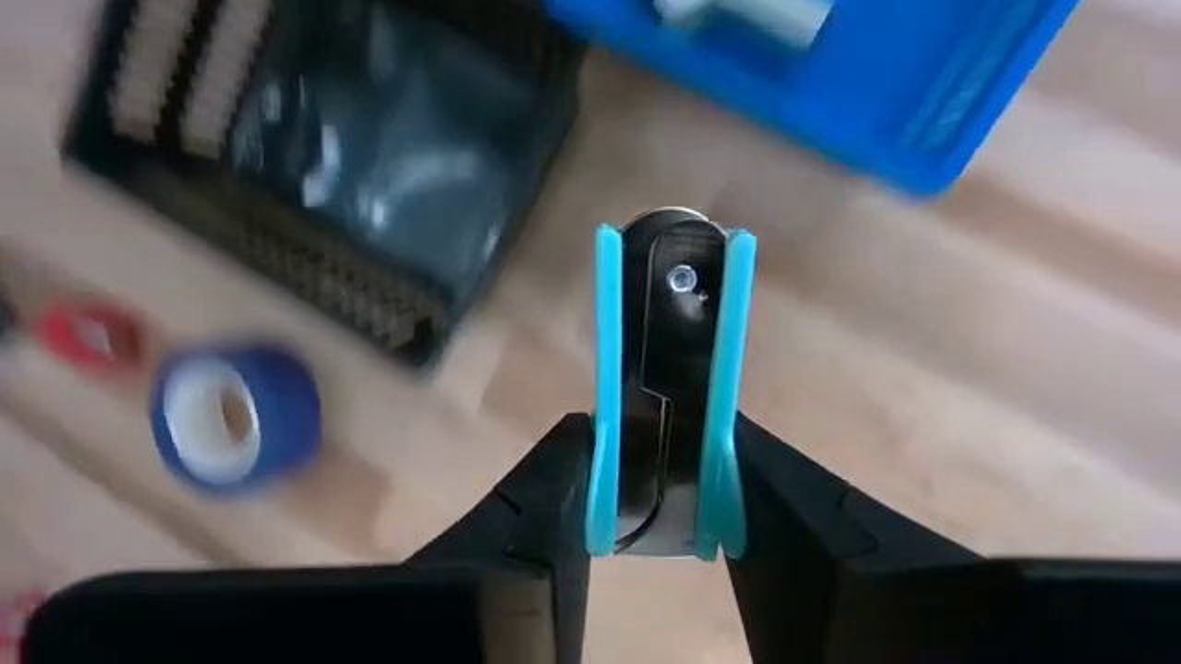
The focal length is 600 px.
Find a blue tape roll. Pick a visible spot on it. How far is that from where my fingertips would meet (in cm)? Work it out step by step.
Where the fingertips would meet: pixel (660, 435), depth ≈ 10.9 cm
Blue tape roll: pixel (268, 408), depth ≈ 22.5 cm
Ahead = object depth - fingertip depth = 22.5 - 10.9 = 11.6 cm
Right of the fingertips ≈ -13.7 cm
Down from the fingertips ≈ 1.0 cm
Total distance = √(ahead² + right² + down²) = √(11.6² + (-13.7)² + 1.0²) = 18.0 cm
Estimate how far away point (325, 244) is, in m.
0.225
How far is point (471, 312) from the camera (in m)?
0.227
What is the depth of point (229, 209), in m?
0.218
